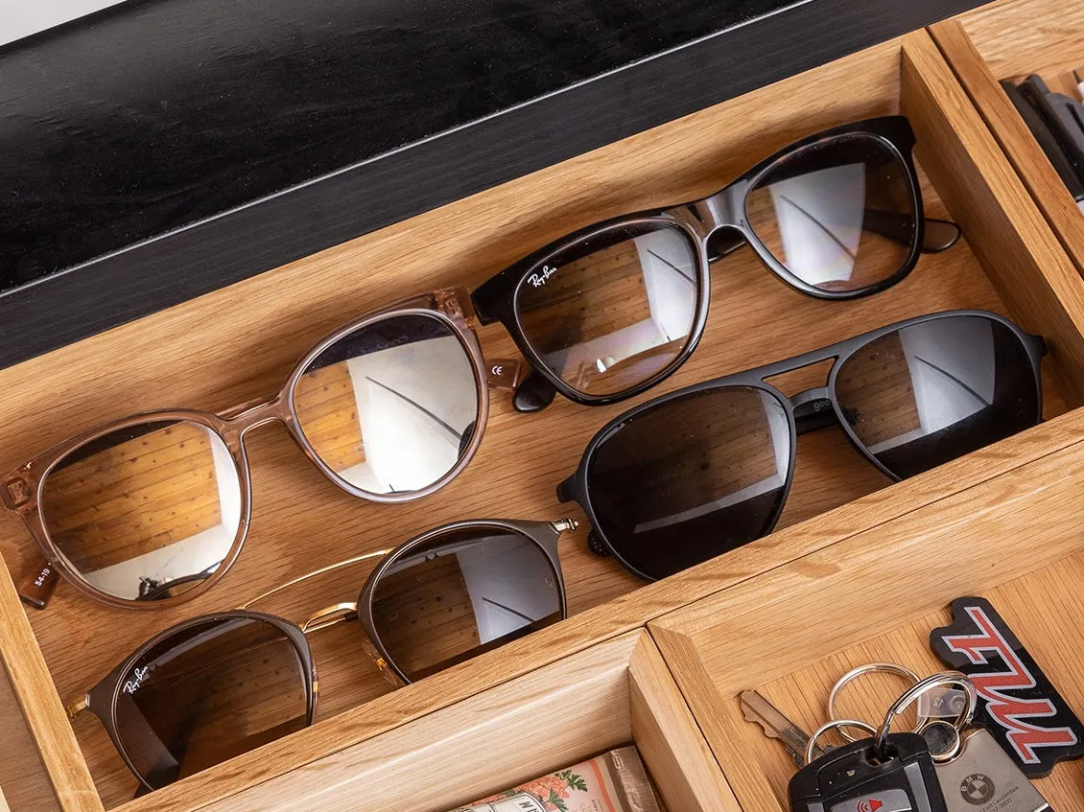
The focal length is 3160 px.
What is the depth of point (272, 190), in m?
0.739
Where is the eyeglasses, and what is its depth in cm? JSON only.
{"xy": [273, 653], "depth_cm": 85.5}
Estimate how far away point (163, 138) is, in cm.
74.7
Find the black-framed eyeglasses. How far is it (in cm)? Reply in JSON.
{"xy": [665, 263], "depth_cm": 91.1}
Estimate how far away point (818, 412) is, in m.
0.906
